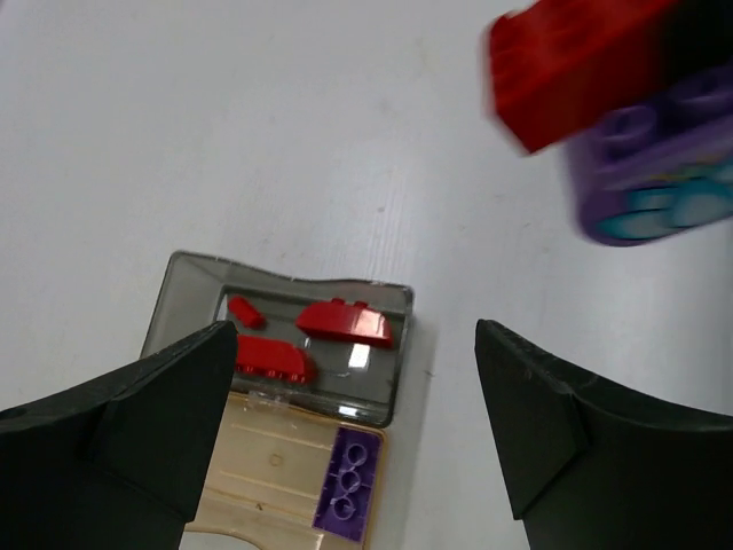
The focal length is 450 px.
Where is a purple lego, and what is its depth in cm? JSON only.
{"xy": [341, 510], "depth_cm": 27.1}
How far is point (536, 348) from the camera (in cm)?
11.3
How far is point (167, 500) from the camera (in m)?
0.101
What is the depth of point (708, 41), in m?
0.086
